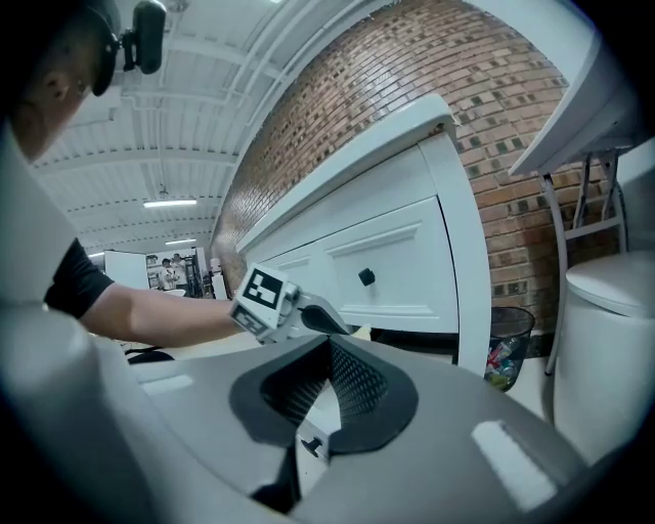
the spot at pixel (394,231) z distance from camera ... 0.255 m.
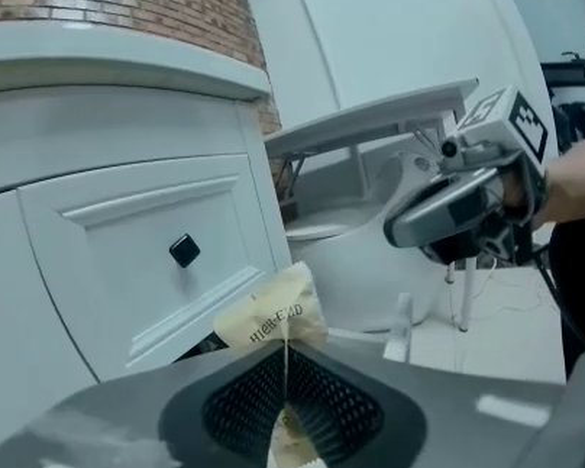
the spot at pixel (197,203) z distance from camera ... 0.258 m.
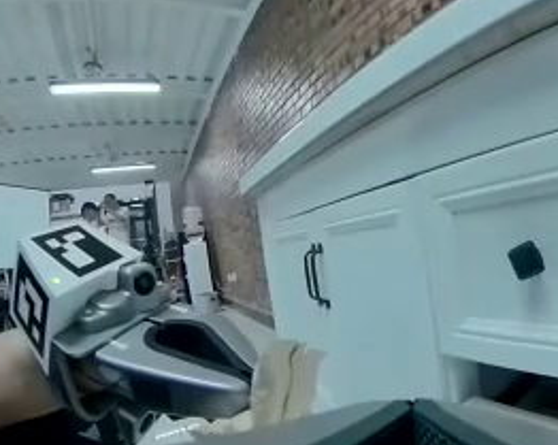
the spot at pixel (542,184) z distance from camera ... 0.204 m.
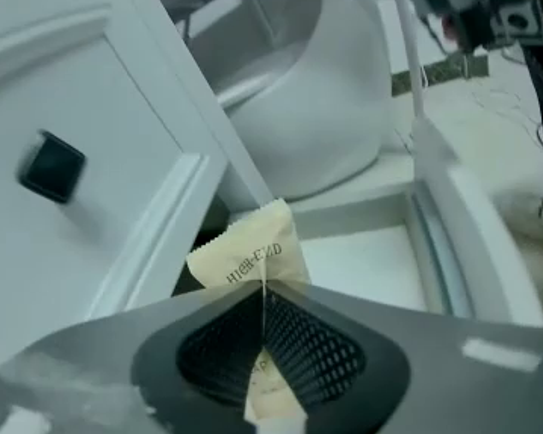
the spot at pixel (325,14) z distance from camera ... 0.431 m.
